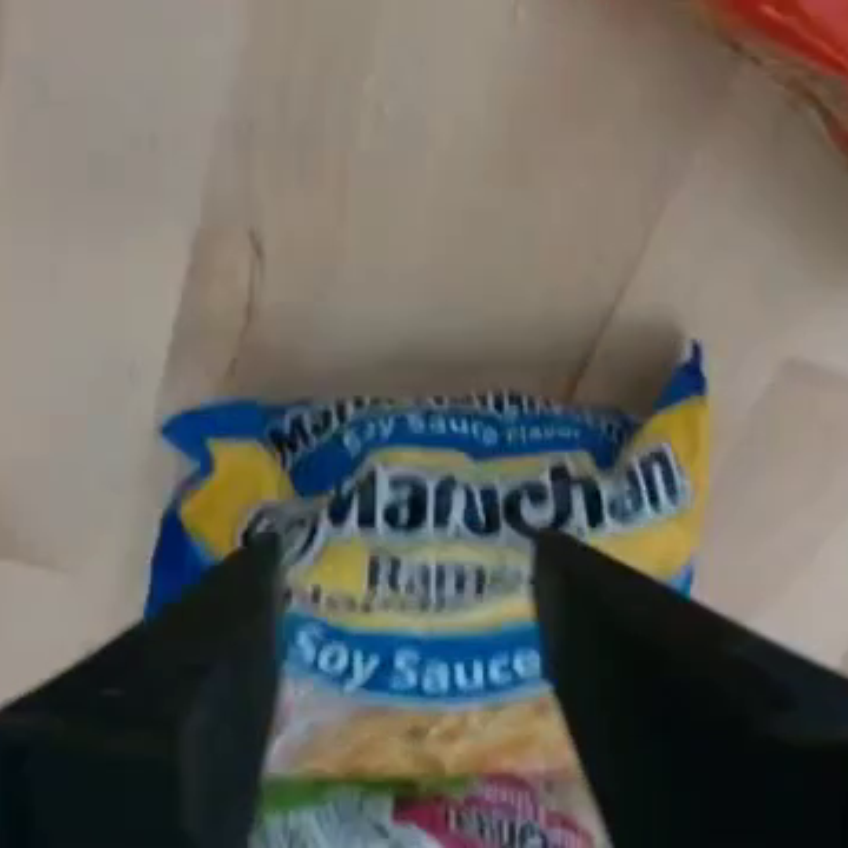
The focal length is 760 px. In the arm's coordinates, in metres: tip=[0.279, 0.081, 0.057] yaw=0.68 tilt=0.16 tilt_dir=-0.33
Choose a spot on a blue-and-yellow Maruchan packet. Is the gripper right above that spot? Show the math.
Blue-and-yellow Maruchan packet: pixel (406, 491)
Spot straight below the gripper: (387, 435)
Error right in the picture ≈ 0.003 m
Error up in the picture ≈ -0.006 m
Picture right, in the arm's axes = (cos(yaw), sin(yaw)) = (cos(0.68), sin(0.68)) = (0.778, 0.629)
Picture up, in the arm's axes = (-sin(yaw), cos(yaw)) = (-0.629, 0.778)
Move = error right × picture right + error up × picture up = 0.003 × (0.778, 0.629) + (-0.006) × (-0.629, 0.778) = (0.006, -0.003) m
Target = tip + move = (0.279, 0.081) + (0.006, -0.003) = (0.285, 0.078) m
Distance to move = √(0.006² + (-0.003)²) = 0.007 m
Lined up (within 0.02 m)? 0.007 < 0.02, so yes
